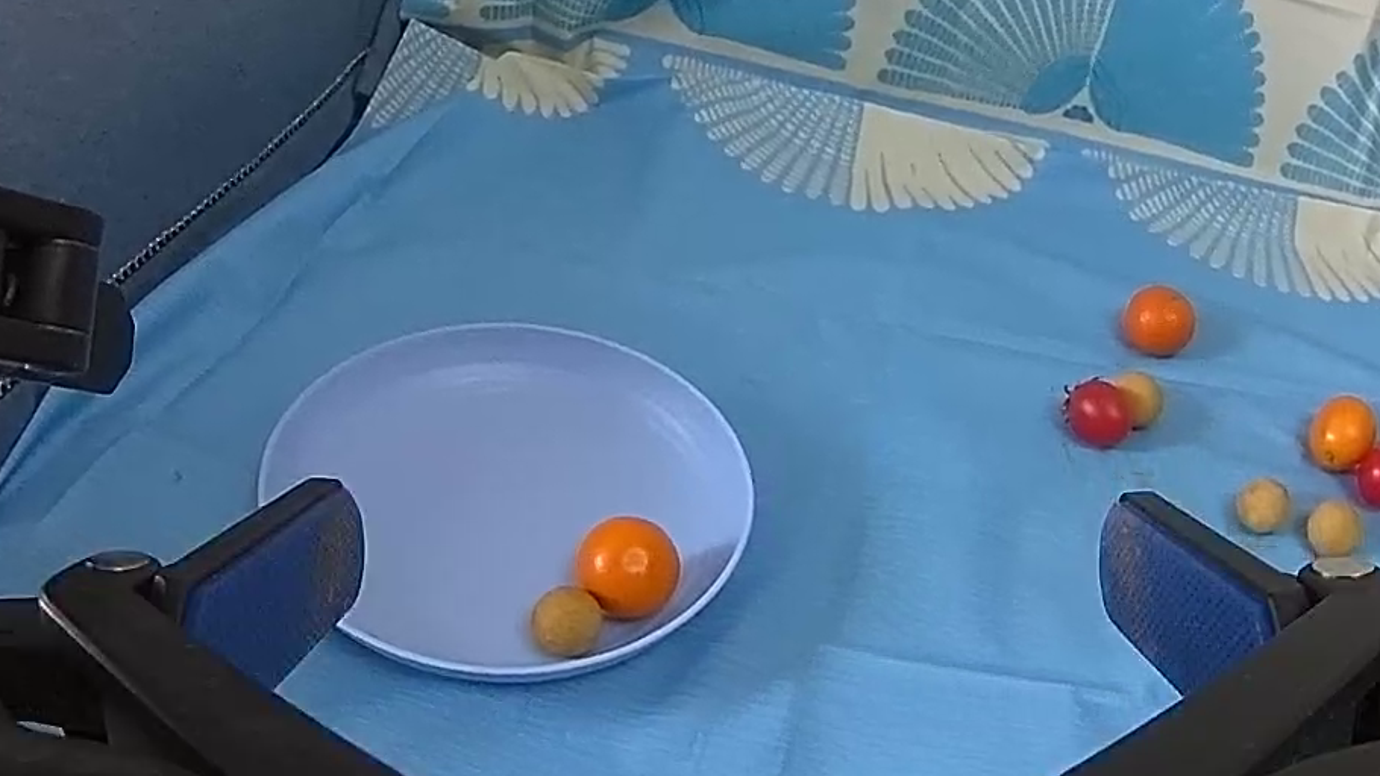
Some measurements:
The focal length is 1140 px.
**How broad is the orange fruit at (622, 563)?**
37 millimetres

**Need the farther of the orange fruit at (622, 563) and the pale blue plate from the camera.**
The pale blue plate

